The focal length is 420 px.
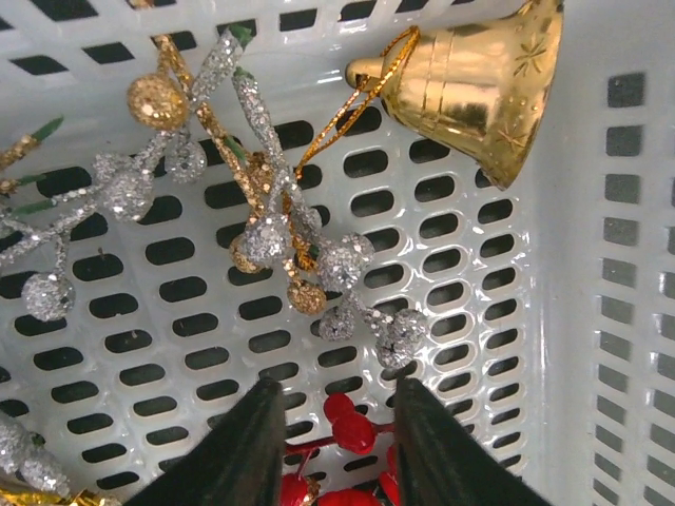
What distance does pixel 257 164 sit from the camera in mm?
82

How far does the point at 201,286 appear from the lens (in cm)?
9.7

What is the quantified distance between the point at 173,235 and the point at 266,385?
0.125 ft

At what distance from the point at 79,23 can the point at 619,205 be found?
107 millimetres

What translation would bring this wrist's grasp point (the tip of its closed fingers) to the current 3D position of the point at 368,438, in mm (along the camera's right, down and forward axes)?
(7, 12, 6)

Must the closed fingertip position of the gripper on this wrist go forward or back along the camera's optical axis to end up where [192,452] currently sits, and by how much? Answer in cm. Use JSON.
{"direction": "back", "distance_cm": 3.6}

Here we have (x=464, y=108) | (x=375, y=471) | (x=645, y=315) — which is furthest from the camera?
(x=375, y=471)

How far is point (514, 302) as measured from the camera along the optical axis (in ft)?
0.38

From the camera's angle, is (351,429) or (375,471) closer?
(351,429)

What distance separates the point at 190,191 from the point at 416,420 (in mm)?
64

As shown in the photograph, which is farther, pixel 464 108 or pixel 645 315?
pixel 645 315

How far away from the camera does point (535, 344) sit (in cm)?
12.0

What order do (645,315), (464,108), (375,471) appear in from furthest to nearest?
(375,471), (645,315), (464,108)

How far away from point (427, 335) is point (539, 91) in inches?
2.64

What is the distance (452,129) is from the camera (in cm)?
7.6

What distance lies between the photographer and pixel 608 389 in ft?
0.36

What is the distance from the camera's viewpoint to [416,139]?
9.5cm

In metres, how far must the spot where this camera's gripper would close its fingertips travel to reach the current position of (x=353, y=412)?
0.01

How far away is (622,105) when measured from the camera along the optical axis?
8.5 cm

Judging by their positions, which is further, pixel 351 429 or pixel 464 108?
pixel 351 429

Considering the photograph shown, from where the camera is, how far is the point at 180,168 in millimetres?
78

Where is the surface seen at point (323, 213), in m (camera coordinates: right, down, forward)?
(-0.004, -0.010, 0.097)

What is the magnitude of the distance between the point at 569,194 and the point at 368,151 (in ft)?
0.17

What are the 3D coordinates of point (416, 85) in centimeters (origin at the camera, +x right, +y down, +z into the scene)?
(1.4, -3.1, 7.5)

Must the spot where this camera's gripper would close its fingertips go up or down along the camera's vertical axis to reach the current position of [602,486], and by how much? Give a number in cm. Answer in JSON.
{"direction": "down", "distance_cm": 3.6}

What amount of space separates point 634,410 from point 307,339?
0.09m

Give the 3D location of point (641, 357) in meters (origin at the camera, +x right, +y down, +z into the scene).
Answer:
(0.073, 0.025, 0.099)
